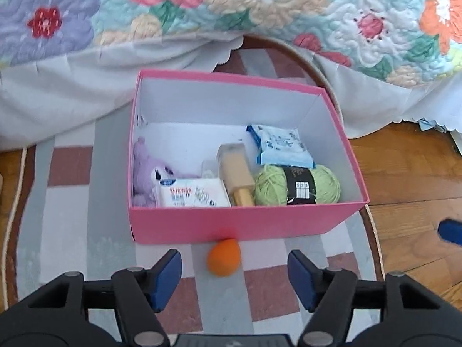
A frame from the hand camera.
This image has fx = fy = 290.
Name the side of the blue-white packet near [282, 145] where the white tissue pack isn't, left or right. right
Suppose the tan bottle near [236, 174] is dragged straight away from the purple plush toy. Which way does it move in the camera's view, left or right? right
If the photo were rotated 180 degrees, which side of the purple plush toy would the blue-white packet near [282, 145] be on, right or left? left
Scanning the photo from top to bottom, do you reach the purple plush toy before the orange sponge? yes
